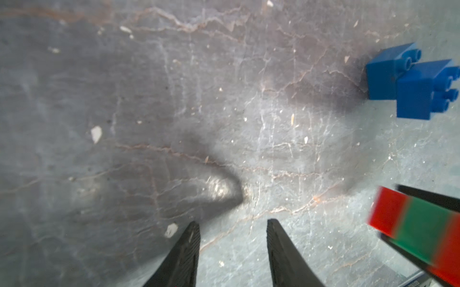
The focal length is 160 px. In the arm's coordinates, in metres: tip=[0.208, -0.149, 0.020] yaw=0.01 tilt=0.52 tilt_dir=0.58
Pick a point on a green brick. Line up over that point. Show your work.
Green brick: pixel (420, 231)
Spot straight below the gripper: (224, 219)
Error right in the picture ≈ 0.117 m
Error up in the picture ≈ -0.009 m
Picture right, in the arm's axes = (cos(yaw), sin(yaw)) = (cos(0.01), sin(0.01)) = (1.000, 0.010)
Picture up, in the arm's axes = (-sin(yaw), cos(yaw)) = (-0.010, 1.000)
Move = error right × picture right + error up × picture up = 0.117 × (1.000, 0.010) + (-0.009) × (-0.010, 1.000) = (0.117, -0.008) m
Target = tip + move = (0.208, -0.149) + (0.117, -0.008) = (0.325, -0.157) m
Length of the move = √(0.117² + (-0.008)²) = 0.117 m
Lined up before moving (within 0.02 m)? 0.117 ≥ 0.02, so no
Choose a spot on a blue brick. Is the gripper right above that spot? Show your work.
Blue brick: pixel (392, 63)
Spot straight below the gripper: (224, 219)
Error right in the picture ≈ 0.130 m
Error up in the picture ≈ 0.098 m
Picture right, in the arm's axes = (cos(yaw), sin(yaw)) = (cos(0.01), sin(0.01)) = (1.000, 0.010)
Picture up, in the arm's axes = (-sin(yaw), cos(yaw)) = (-0.010, 1.000)
Move = error right × picture right + error up × picture up = 0.130 × (1.000, 0.010) + 0.098 × (-0.010, 1.000) = (0.129, 0.099) m
Target = tip + move = (0.208, -0.149) + (0.129, 0.099) = (0.337, -0.050) m
Length of the move = √(0.129² + 0.099²) = 0.163 m
Lined up (within 0.02 m)? 0.163 ≥ 0.02, so no
